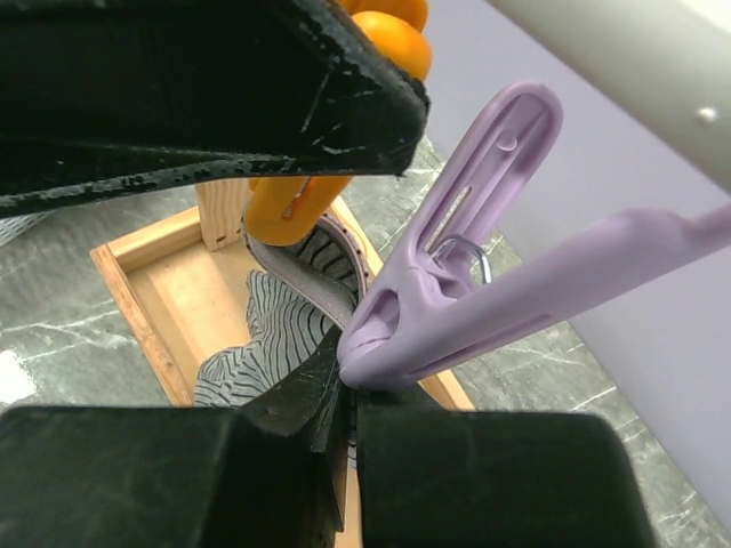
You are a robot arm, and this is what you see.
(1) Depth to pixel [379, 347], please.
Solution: Estimated at 84 mm.
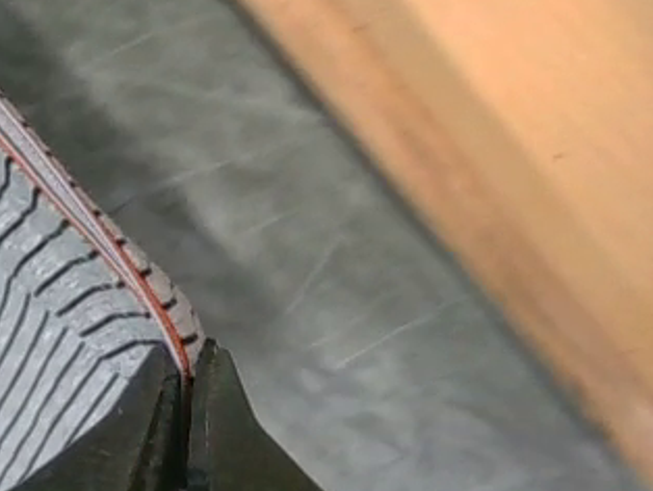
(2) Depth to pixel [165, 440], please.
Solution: Estimated at 100 mm.
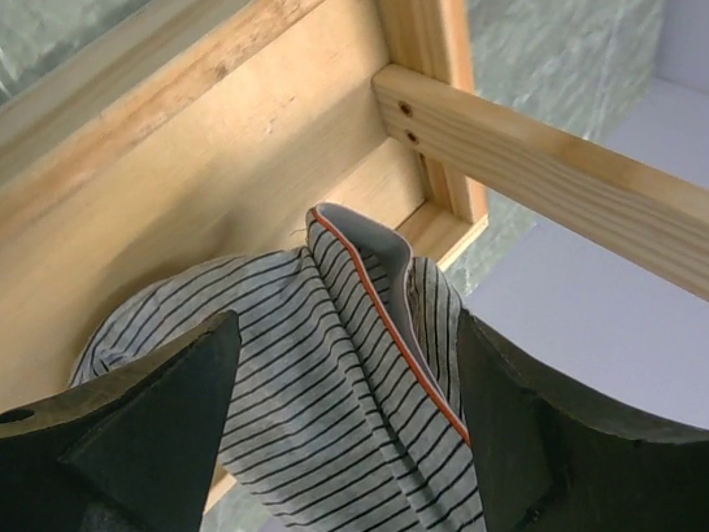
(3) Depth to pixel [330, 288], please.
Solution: Estimated at 213 mm.
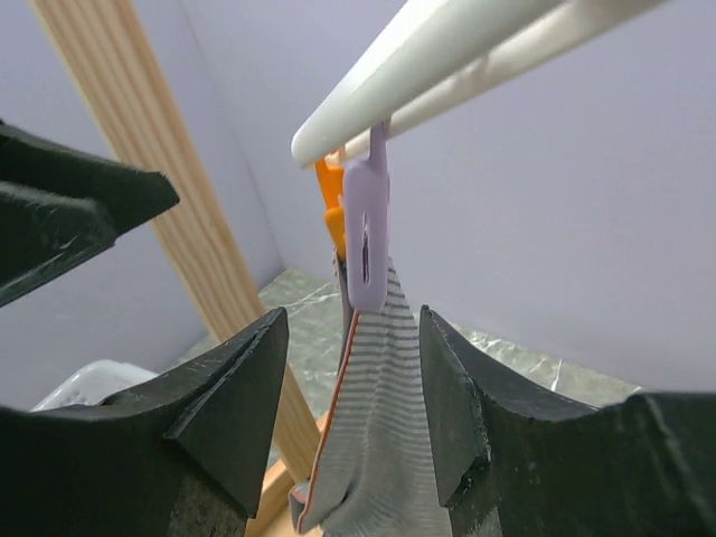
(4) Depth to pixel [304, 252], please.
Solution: Estimated at 835 mm.
